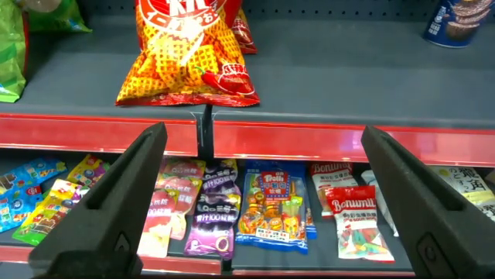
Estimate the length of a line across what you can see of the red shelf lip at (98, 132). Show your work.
True span ~ 3.9 cm
Edge pixels: (98, 151), (99, 116)
Apparent span = sqrt((99 - 98)**2 + (151 - 116)**2) = 35 px
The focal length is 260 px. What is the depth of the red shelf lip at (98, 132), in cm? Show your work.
Depth = focal length * true span / apparent span = 260 * 3.9 / 35 = 29.0 cm
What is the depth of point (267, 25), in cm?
44.3
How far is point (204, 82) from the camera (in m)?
0.26
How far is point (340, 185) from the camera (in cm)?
65.0
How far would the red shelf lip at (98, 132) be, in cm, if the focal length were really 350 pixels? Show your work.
Depth = focal length * true span / apparent span = 350 * 3.9 / 35 = 39.0 cm
